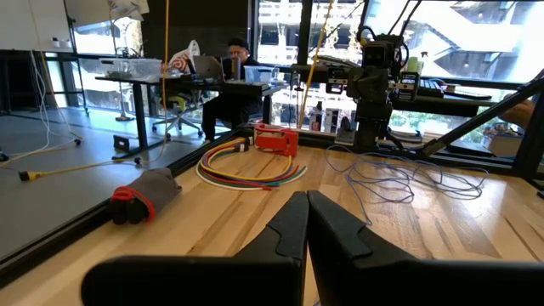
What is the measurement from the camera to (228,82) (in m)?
2.23

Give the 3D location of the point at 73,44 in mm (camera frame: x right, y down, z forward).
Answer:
(-2762, -1528, 3734)

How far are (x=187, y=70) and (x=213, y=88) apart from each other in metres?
0.77

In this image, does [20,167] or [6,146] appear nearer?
[20,167]

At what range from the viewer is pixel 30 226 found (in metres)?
1.74

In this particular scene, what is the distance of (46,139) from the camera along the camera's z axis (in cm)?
329.2

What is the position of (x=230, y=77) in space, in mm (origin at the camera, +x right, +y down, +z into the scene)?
(-379, -676, 2379)

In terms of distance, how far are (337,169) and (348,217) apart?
565 millimetres

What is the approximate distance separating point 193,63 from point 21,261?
7.873 ft

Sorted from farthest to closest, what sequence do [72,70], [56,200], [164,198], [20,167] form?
[72,70], [20,167], [56,200], [164,198]

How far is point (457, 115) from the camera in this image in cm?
104.6

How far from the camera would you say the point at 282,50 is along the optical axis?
3.42m

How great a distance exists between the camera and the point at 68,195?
213.3 cm

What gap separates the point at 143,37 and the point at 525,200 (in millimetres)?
4179

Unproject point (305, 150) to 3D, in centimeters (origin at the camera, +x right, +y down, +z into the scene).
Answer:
(8.3, -1.3, 74.2)

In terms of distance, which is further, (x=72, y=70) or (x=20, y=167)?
(x=72, y=70)

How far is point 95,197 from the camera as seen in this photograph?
6.979 ft

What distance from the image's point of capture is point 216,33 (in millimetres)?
3490

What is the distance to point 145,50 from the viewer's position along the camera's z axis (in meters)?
3.69

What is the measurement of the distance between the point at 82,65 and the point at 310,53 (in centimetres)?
459.6

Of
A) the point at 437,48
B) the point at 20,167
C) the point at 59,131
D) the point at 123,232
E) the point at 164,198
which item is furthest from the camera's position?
the point at 59,131

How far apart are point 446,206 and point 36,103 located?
221.10 inches

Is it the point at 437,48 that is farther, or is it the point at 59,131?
the point at 59,131
